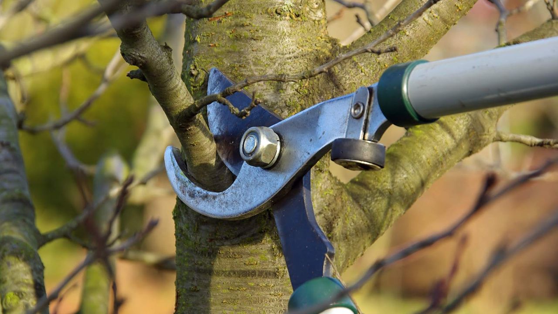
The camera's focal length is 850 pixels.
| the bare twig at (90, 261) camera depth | 18.8in |
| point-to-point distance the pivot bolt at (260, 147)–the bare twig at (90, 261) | 5.6in |
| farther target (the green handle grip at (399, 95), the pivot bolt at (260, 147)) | the pivot bolt |
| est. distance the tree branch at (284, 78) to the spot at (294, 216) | 3.7in |
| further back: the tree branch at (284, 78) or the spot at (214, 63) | the spot at (214, 63) |
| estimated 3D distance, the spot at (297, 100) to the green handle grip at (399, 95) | 6.2in |
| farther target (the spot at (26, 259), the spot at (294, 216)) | the spot at (26, 259) |
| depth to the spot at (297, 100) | 24.8in |
